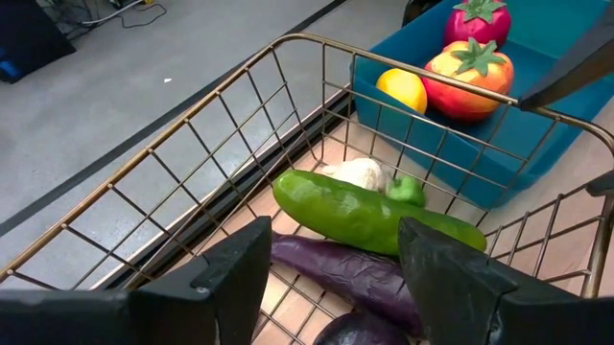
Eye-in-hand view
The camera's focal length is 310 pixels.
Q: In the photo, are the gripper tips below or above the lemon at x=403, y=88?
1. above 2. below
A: 2.
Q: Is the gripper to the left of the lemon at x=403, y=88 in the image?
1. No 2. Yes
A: 2.
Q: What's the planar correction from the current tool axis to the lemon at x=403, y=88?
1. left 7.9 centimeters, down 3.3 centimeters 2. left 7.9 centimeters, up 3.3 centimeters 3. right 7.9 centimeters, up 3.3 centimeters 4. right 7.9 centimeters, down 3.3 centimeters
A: 3.
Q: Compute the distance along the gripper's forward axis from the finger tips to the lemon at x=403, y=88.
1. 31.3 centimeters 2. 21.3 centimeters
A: 2.
